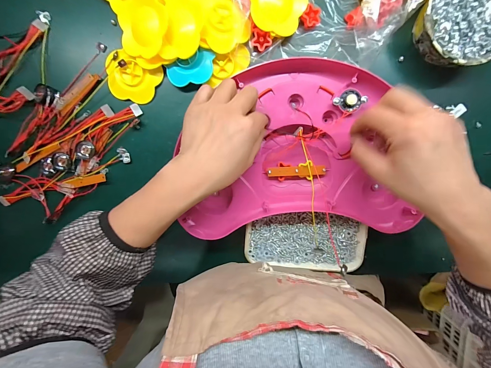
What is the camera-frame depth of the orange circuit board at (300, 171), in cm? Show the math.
Edge pixels: (267, 173), (325, 170)
Real size across the view ≈ 8.2 cm
Size in pixels = √((325 - 267)² + (173 - 170)²) = 58 px
Focal length ≈ 240 px
Depth = focal length · real size / size in pixels = 240 · 8.2 / 58 = 33.9 cm
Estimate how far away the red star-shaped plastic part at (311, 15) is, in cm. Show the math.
Edge pixels: (318, 7), (304, 28)
Real size across the view ≈ 3.3 cm
Size in pixels = √((318 - 304)² + (28 - 7)²) = 25 px
Depth = focal length · real size / size in pixels = 240 · 3.3 / 25 = 31.7 cm
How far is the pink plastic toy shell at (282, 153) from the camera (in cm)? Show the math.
Edge pixels: (178, 219), (422, 219)
Real size across the view ≈ 33.3 cm
Size in pixels = 422 - 178 = 244 px
Depth = focal length · real size / size in pixels = 240 · 33.3 / 244 = 32.8 cm
